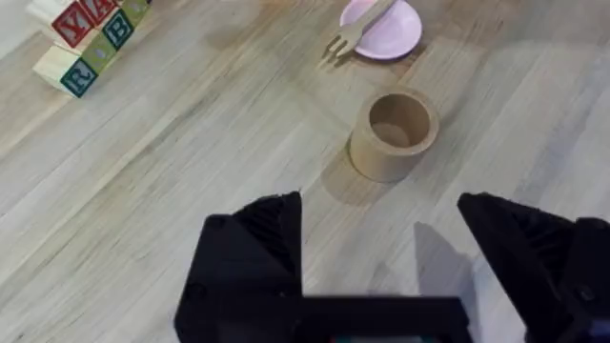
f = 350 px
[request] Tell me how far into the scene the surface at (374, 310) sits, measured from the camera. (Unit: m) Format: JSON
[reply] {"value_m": 0.095}
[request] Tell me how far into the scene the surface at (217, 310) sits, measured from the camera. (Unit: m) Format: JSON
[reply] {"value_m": 0.104}
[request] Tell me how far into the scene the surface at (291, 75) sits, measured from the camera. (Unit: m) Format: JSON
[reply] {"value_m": 0.333}
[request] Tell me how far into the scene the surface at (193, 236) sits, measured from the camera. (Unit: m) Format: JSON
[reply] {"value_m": 0.280}
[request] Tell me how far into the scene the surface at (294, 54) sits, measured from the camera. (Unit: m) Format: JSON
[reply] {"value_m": 0.341}
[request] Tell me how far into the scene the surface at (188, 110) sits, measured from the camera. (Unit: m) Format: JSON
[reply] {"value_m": 0.320}
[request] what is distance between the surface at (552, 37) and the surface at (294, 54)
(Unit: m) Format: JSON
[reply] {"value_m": 0.259}
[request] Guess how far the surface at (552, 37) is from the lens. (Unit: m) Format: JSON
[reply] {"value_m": 0.348}
